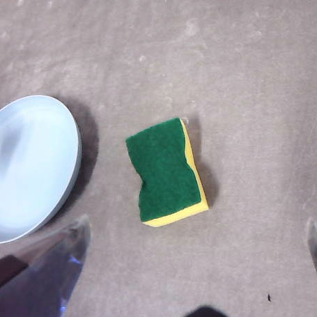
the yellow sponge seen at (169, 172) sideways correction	3.2 cm to the left
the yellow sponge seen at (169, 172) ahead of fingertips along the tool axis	17.9 cm
